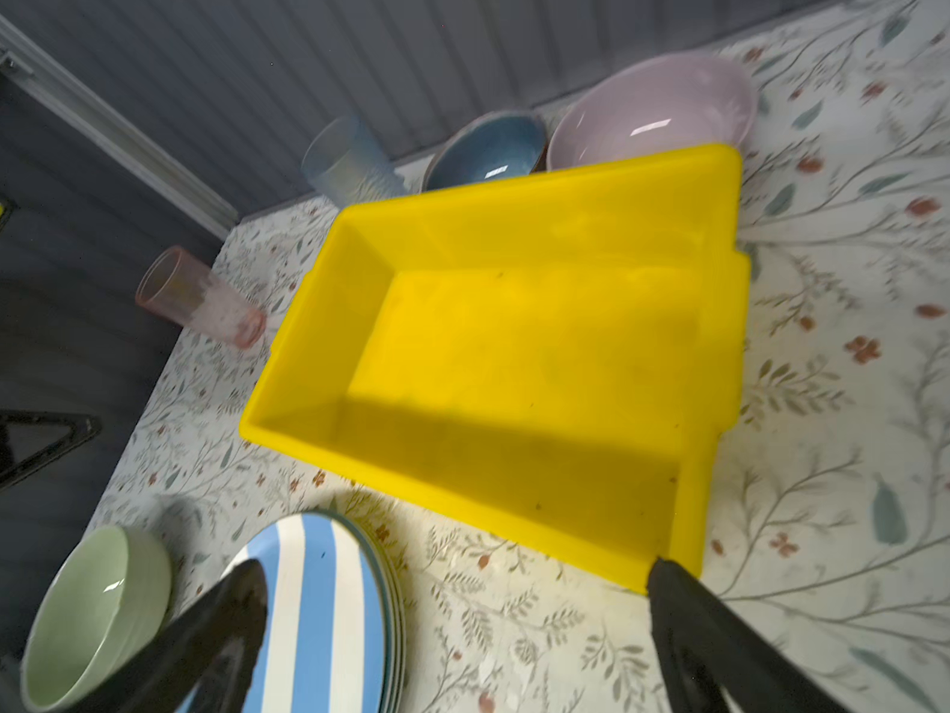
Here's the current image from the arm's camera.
Would a gripper starting at the left edge of the image have more or less risk of hitting the lilac bowl seen at [683, 98] than one at the right edge?
less
After mirroring the image top-to-bottom, is the blue-white striped plate seen at [318, 675] on the left or right side?
left
